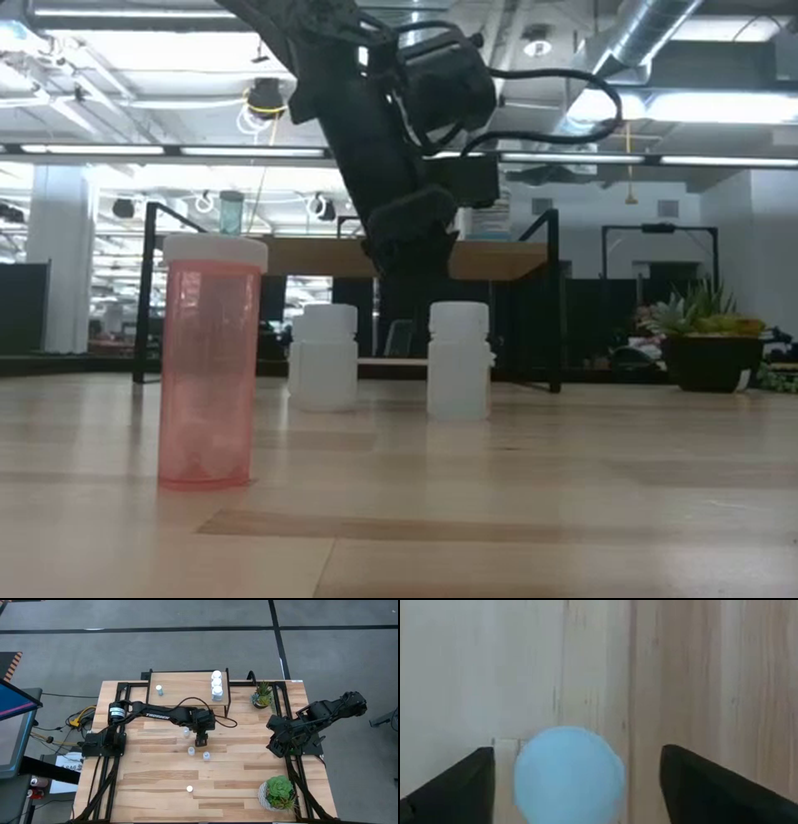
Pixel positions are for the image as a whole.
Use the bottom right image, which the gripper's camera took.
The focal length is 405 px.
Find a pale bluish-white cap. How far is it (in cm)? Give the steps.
Pixel: (567, 782)
Edges: (513, 782), (625, 782)
Span in the image = 625 - 513 = 112 px
Physical span ≈ 2.6 cm
Distance = focal length · physical span / span in the image = 405 · 2.6 / 112 = 9.4 cm
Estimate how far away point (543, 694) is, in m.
0.158
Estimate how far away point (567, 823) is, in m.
0.094
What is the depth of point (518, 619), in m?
0.162
